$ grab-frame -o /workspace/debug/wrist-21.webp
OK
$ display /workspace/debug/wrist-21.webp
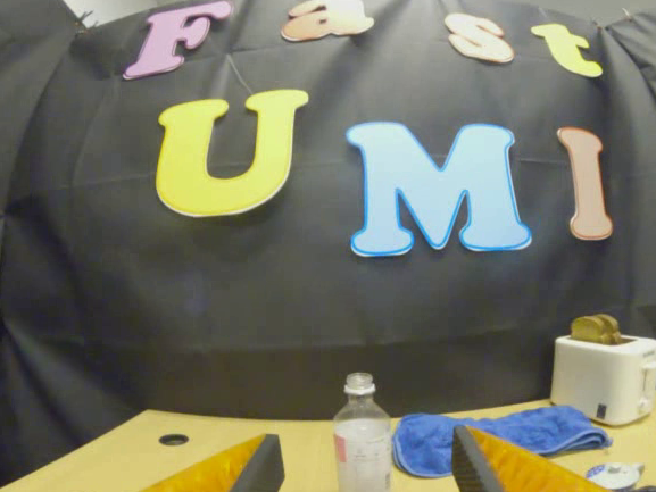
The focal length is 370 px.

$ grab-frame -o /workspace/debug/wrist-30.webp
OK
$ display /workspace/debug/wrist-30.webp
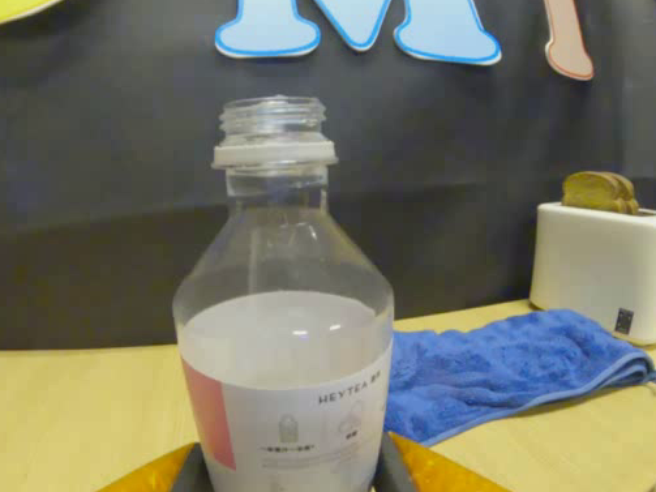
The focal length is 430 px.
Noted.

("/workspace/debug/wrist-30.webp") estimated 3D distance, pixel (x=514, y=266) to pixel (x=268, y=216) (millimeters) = 588
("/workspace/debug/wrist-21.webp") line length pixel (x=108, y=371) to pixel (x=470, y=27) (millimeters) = 1370
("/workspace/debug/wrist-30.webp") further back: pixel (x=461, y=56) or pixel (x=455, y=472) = pixel (x=461, y=56)
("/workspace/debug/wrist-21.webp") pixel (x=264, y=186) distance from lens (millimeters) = 729
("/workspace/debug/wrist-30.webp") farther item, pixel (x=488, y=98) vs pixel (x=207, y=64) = pixel (x=488, y=98)
